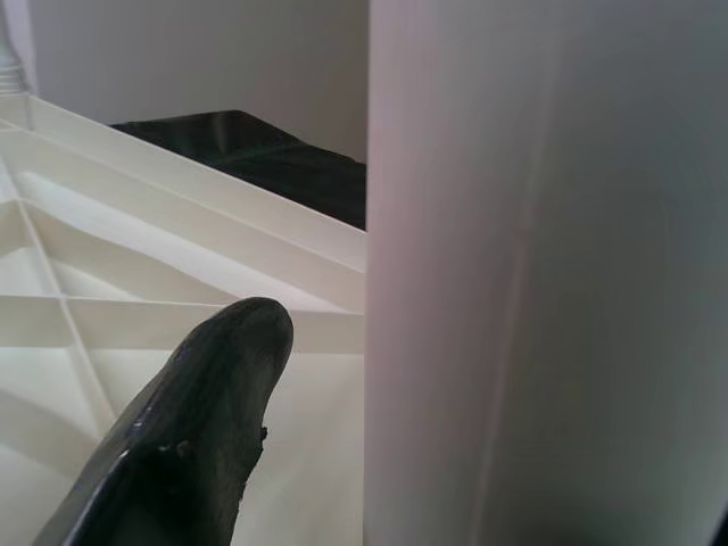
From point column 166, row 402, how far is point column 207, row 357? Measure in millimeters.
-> 9 mm
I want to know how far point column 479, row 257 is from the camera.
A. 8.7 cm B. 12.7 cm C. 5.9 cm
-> C
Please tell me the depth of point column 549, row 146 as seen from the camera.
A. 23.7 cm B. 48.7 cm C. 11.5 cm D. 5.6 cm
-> D
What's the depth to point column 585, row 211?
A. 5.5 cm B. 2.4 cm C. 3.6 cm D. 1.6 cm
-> A
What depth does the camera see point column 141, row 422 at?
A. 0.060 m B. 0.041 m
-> A
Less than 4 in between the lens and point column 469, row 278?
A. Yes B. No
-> A
